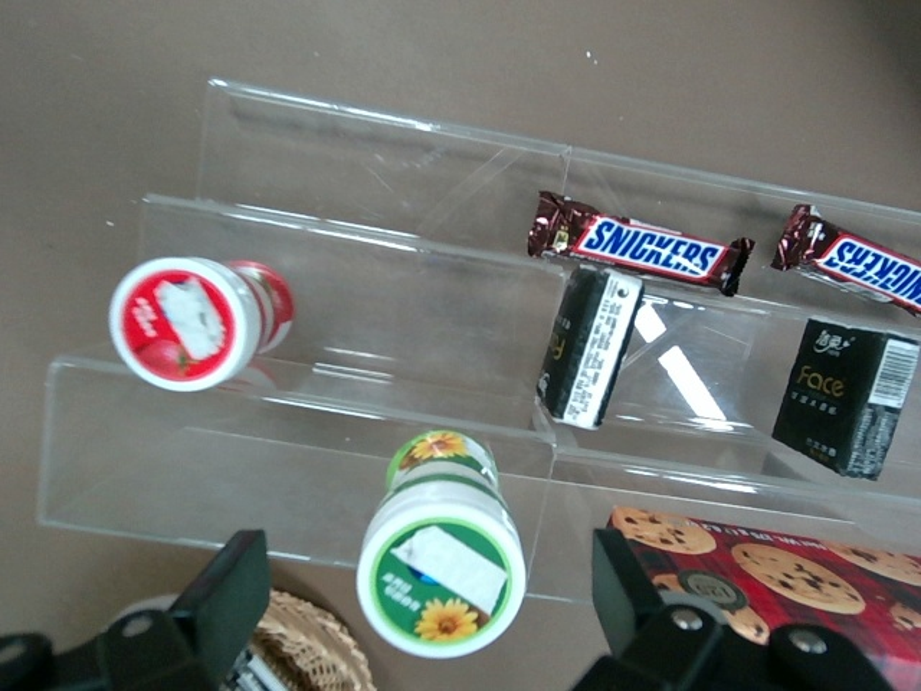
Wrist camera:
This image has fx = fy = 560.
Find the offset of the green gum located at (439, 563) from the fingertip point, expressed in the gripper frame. Right 0.001 m, down 0.018 m and forward 0.018 m
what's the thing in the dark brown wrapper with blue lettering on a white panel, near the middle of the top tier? it's a snickers chocolate bar.
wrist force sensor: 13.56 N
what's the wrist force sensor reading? 13.56 N
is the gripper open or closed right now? it's open, with a wide gap between the two black fingers.
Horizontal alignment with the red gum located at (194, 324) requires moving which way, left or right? Left
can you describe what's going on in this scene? a gripper is looking down at a clear, tiered plastic display rack sitting on a plain brownish-grey surface. the rack holds a few snack items and small boxes, including chocolate bars, white-lidded containers and black packs. a red package with cookies on it and part of a woven basket show near the bottom.
